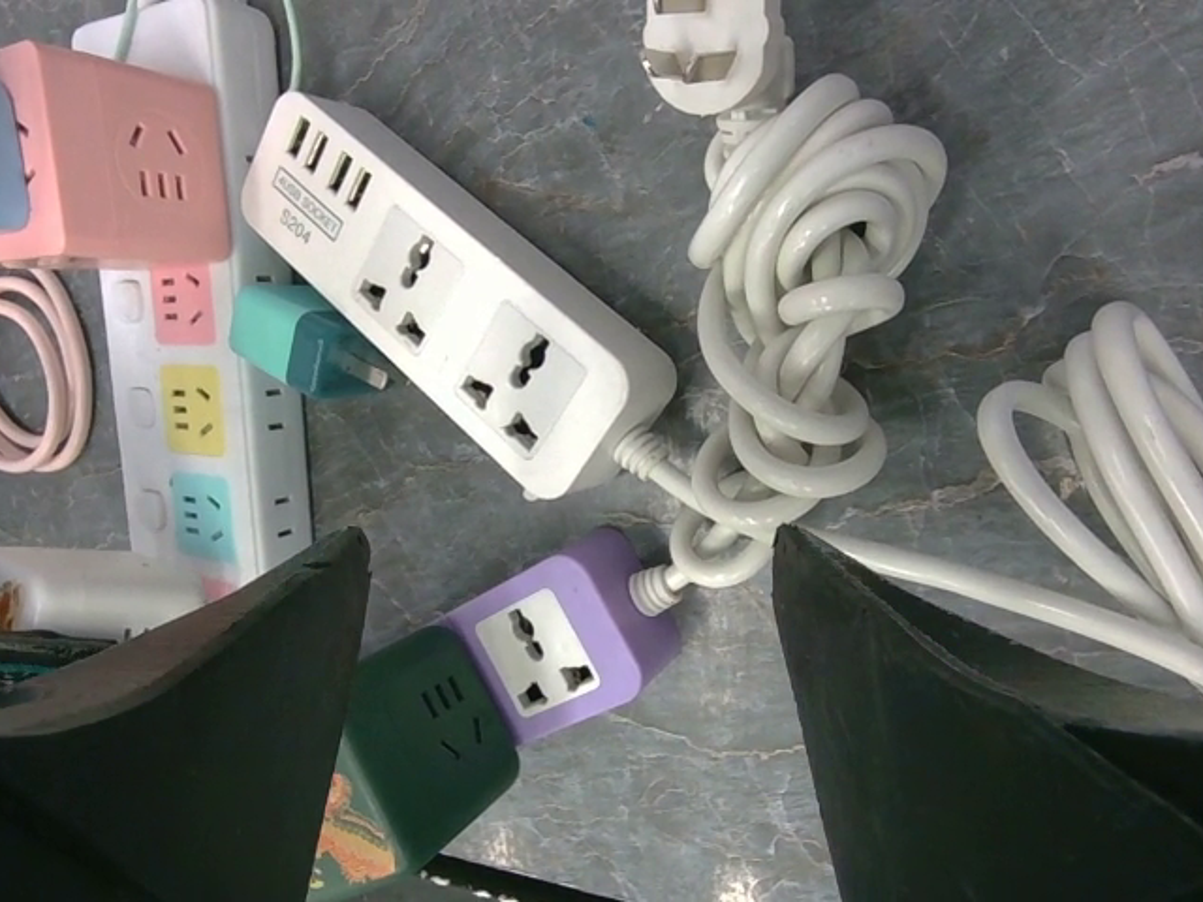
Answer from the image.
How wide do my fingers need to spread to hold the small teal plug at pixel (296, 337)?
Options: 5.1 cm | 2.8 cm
2.8 cm
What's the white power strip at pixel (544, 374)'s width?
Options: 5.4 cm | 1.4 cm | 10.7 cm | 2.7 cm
5.4 cm
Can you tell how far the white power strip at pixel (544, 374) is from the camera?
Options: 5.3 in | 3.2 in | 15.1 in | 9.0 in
9.0 in
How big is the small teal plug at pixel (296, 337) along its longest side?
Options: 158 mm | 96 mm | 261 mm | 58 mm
58 mm
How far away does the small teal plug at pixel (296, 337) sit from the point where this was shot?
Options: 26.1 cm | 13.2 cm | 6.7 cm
26.1 cm
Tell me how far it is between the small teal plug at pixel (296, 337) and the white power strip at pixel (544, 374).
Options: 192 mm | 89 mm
89 mm
